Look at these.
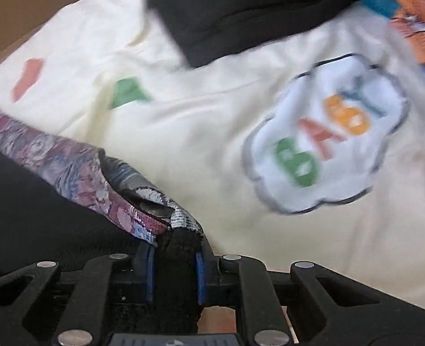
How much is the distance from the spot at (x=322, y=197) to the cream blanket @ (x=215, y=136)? 0.111 metres.
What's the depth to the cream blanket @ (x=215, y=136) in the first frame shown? 0.310 metres.
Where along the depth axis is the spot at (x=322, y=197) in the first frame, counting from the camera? 0.266 metres.
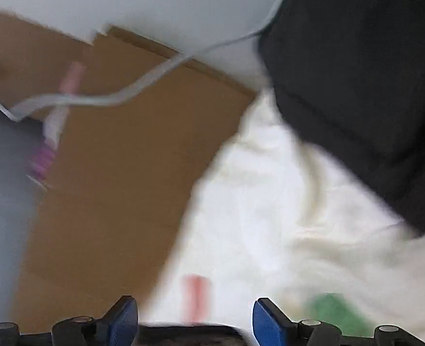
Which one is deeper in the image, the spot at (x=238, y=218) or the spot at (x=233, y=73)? The spot at (x=233, y=73).
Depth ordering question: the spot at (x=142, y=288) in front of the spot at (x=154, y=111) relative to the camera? No.
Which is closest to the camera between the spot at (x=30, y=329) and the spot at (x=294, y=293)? The spot at (x=294, y=293).
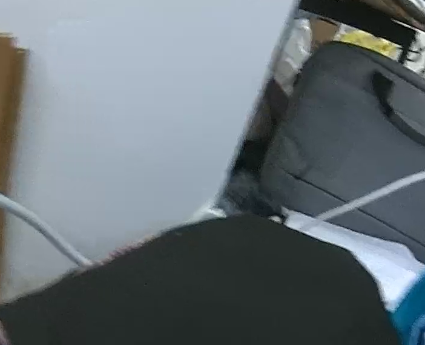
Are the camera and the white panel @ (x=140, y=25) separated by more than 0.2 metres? Yes.
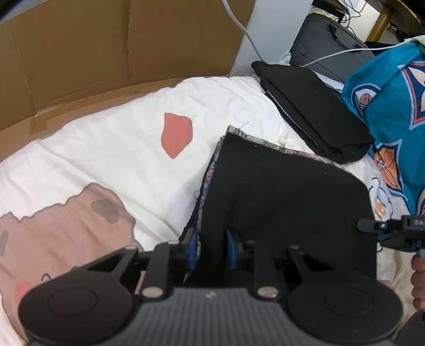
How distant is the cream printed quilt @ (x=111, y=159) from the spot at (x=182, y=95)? 0.166 metres.
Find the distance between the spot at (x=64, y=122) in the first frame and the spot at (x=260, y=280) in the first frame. 0.348 metres.
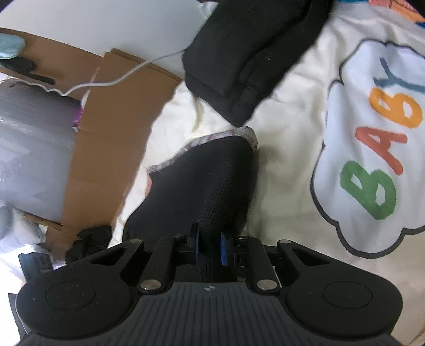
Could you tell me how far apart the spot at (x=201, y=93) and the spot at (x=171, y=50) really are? 0.210 metres.
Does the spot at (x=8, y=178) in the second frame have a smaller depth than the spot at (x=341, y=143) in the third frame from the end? Yes.
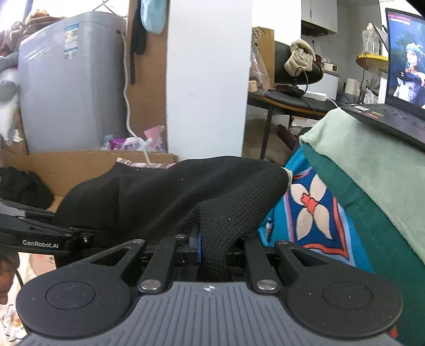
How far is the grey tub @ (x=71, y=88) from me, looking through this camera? 0.567 metres.
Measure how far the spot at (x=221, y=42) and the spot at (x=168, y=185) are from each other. 0.484 metres.
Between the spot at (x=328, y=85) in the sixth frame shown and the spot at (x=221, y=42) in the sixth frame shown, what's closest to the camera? The spot at (x=221, y=42) in the sixth frame shown.
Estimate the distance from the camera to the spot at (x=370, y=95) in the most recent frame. 1.464 metres.
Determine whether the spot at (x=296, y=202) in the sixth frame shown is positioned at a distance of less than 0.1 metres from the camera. No.
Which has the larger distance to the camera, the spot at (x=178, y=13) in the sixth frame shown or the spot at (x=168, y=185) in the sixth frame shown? The spot at (x=178, y=13) in the sixth frame shown.
